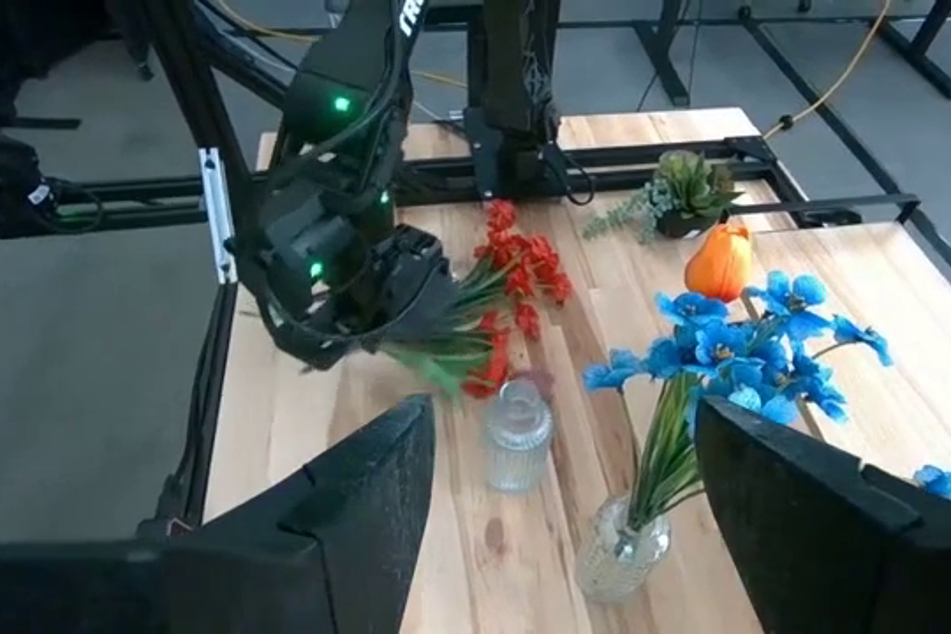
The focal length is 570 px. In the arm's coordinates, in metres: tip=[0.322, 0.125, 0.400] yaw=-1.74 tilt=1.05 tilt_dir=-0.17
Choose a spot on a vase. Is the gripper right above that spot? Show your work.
Vase: at (620, 555)
Where the gripper would land: below the image
Offset right in the image ~ 0.057 m
Offset up in the image ~ 0.069 m
Image right, in the arm's axes = (cos(yaw), sin(yaw)) = (cos(-1.74), sin(-1.74)) = (-0.168, -0.986)
Image up, in the arm's axes = (-sin(yaw), cos(yaw)) = (0.986, -0.168)
Move = offset right * image right + offset up * image up = 0.057 * (-0.168, -0.986) + 0.069 * (0.986, -0.168) = (0.058, -0.068) m
New position = tip + move = (0.322, 0.125) + (0.058, -0.068) = (0.380, 0.057) m
Distance to move = sqrt(0.058**2 + (-0.068)**2) = 0.089 m
Lined up (within 0.02 m)? 0.089 >= 0.02, so no
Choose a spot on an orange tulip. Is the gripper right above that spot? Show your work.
Orange tulip: at (717, 266)
Where the gripper would land: below the image
Offset right in the image ~ 0.091 m
Offset up in the image ~ 0.157 m
Image right, in the arm's axes = (cos(yaw), sin(yaw)) = (cos(-1.74), sin(-1.74)) = (-0.168, -0.986)
Image up, in the arm's axes = (-sin(yaw), cos(yaw)) = (0.986, -0.168)
Move = offset right * image right + offset up * image up = 0.091 * (-0.168, -0.986) + 0.157 * (0.986, -0.168) = (0.140, -0.116) m
New position = tip + move = (0.322, 0.125) + (0.140, -0.116) = (0.462, 0.009) m
Distance to move = sqrt(0.140**2 + (-0.116)**2) = 0.182 m
Lined up (within 0.02 m)? 0.182 >= 0.02, so no
